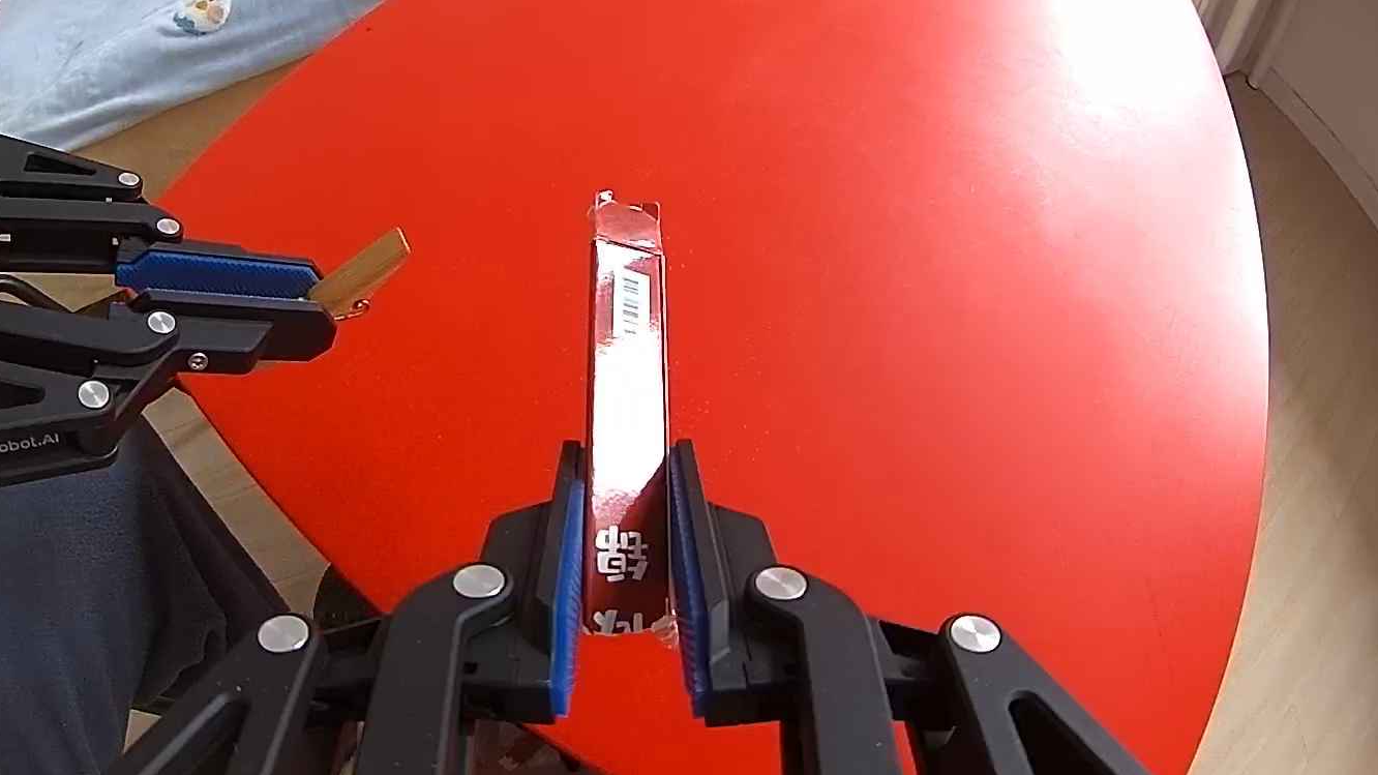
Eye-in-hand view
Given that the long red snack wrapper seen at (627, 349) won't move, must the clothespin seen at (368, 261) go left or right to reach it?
Right.
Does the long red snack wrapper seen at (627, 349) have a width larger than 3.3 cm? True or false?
False.
